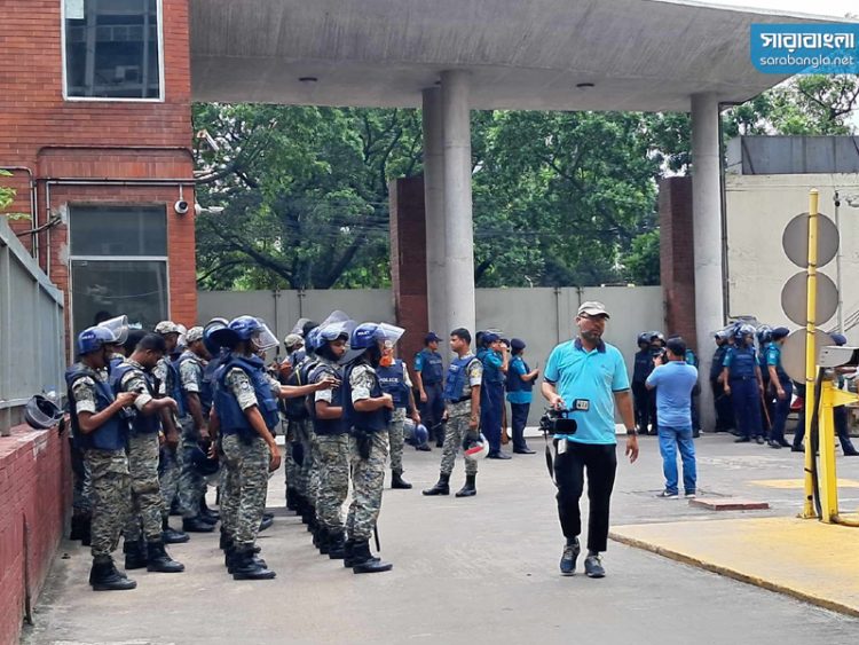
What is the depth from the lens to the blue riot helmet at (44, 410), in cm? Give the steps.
Edge pixels: (24, 412), (63, 412)
Real size across the line of sight ≈ 29.9 cm
Size in the image = 63 - 24 = 39 px
Focal length ≈ 1290 px
Distance from the camera = focal length * real size / size in the image = 1290 * 29.9 / 39 = 989.0 cm
